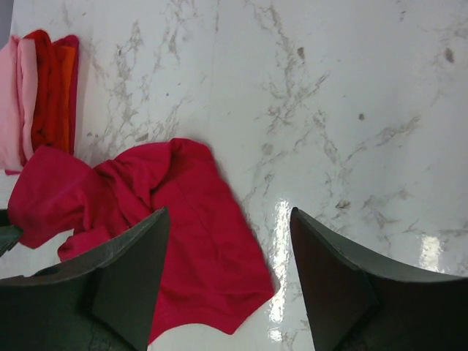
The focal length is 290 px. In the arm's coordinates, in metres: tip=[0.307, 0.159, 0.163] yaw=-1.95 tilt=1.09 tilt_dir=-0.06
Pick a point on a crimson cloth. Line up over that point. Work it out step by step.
Crimson cloth: pixel (216, 279)
Where the gripper would land: (310, 215)
Gap right in the picture ≈ -0.103 m
Gap up in the picture ≈ -0.069 m
Picture right, in the arm's axes = (cos(yaw), sin(yaw)) = (cos(-1.95), sin(-1.95)) = (-0.370, -0.929)
Picture up, in the arm's axes = (-sin(yaw), cos(yaw)) = (0.929, -0.370)
Move = gap right × picture right + gap up × picture up = -0.103 × (-0.370, -0.929) + (-0.069) × (0.929, -0.370) = (-0.026, 0.121) m
New position = tip + move = (0.307, 0.159) + (-0.026, 0.121) = (0.281, 0.280) m
Distance to move = √((-0.026)² + 0.121²) = 0.124 m
Lined up before moving (within 0.02 m)? 0.124 ≥ 0.02, so no
